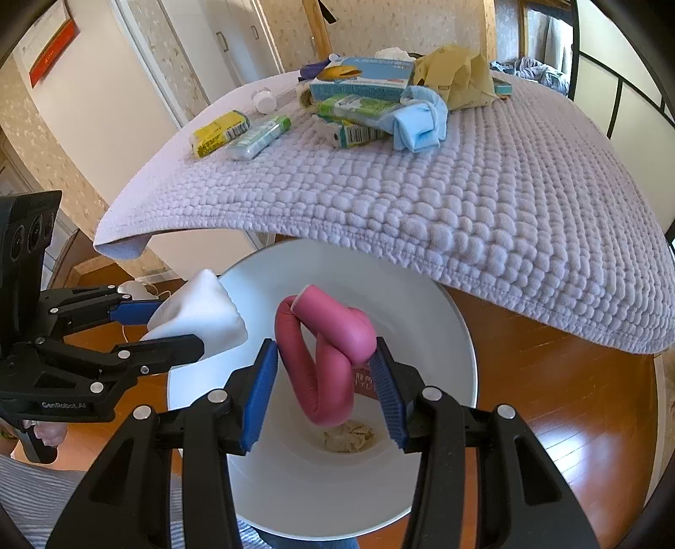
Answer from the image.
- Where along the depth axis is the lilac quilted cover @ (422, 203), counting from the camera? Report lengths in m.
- Around 0.14 meters
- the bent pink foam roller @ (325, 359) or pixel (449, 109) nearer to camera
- The bent pink foam roller @ (325, 359)
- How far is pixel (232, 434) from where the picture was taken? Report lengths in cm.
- Around 6 centimeters
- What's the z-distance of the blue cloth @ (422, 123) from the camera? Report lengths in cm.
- Around 15 centimeters
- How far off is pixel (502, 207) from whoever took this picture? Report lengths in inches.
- Around 5 inches
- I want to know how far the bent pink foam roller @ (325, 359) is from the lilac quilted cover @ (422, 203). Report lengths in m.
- Around 0.11 meters
